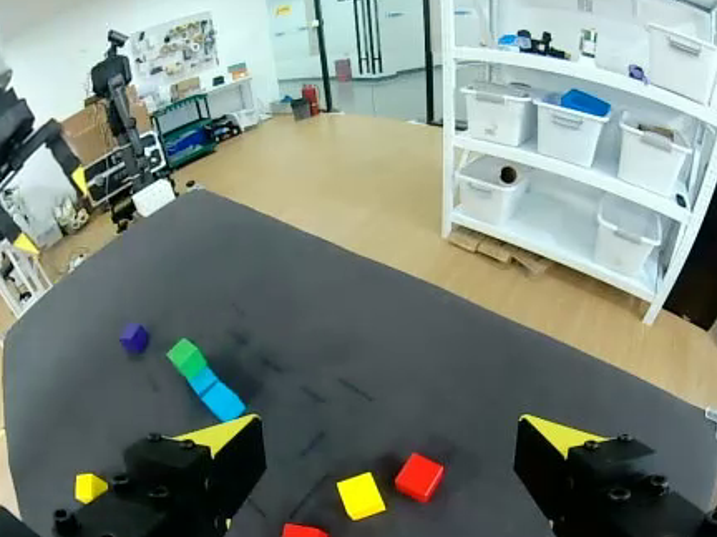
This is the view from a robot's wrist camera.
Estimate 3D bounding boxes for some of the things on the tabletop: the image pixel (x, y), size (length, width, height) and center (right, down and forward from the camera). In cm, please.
green cube: [185, 355], [3.5, 3.2, 5.7], [-19.0, 11.1, 36.2] cm

